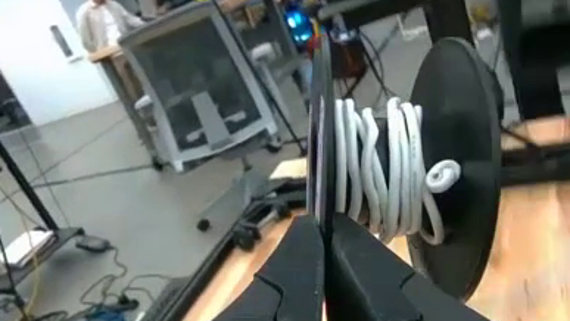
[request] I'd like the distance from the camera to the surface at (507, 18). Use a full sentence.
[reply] The surface at (507, 18) appears at a camera distance of 0.20 metres.
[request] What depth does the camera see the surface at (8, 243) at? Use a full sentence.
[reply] The surface at (8, 243) appears at a camera distance of 3.02 metres.
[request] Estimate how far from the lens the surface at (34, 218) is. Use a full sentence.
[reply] From the lens, the surface at (34, 218) is about 3.26 metres away.
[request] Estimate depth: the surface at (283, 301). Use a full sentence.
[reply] Relative to the camera, the surface at (283, 301) sits at a depth of 0.06 metres.
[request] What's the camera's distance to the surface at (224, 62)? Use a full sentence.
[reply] The surface at (224, 62) has a depth from the camera of 2.30 metres.
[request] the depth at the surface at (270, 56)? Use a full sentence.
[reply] From the viewpoint of this photo, the surface at (270, 56) is 2.57 metres away.
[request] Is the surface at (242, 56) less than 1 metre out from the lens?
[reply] no
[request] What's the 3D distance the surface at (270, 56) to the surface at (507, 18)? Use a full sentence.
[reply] The surface at (270, 56) and the surface at (507, 18) are 2.44 metres apart.
